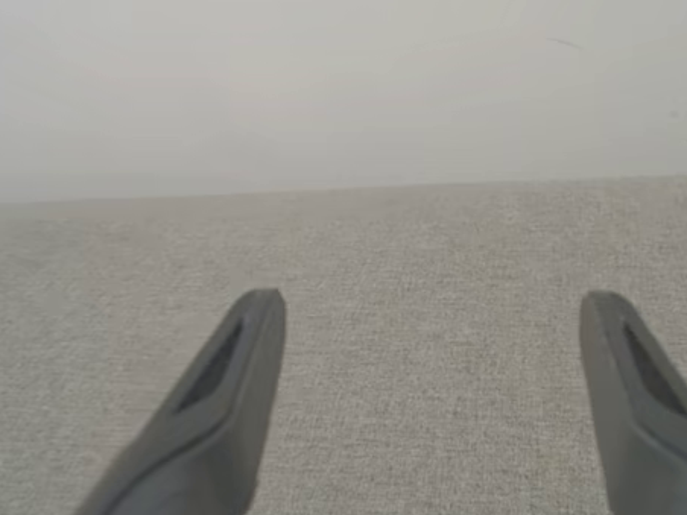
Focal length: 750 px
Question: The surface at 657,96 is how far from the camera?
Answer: 55.7 cm

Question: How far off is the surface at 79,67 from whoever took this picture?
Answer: 66.6 cm

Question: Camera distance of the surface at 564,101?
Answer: 57.7 cm

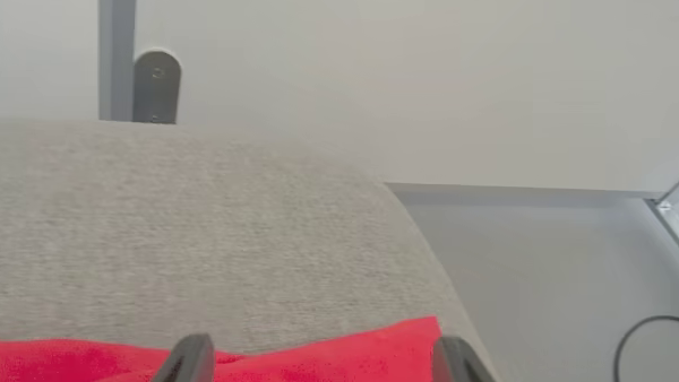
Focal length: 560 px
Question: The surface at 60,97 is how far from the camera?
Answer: 47.4 cm

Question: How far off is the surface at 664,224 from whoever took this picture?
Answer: 102.9 cm

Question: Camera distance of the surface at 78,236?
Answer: 24.9 cm

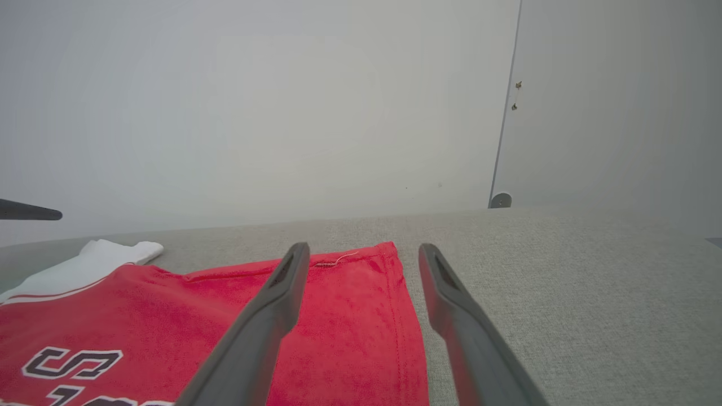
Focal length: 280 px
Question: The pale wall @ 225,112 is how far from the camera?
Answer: 49.1 cm

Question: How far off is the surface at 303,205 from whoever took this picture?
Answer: 57.9 cm

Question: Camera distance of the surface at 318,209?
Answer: 58.3 cm

